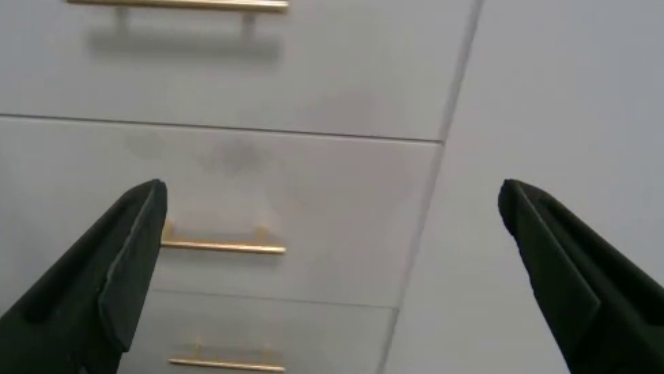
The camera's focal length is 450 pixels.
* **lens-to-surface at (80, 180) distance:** 39.6 centimetres
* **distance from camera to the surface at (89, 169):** 38.9 centimetres
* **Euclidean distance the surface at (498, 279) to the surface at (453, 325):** 9.3 centimetres
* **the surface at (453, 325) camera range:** 54.6 centimetres
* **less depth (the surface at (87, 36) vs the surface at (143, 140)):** the surface at (87, 36)
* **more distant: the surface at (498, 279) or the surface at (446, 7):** the surface at (498, 279)
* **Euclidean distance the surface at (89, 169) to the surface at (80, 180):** 1.7 centimetres
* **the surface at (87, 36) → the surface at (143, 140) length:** 9.2 centimetres
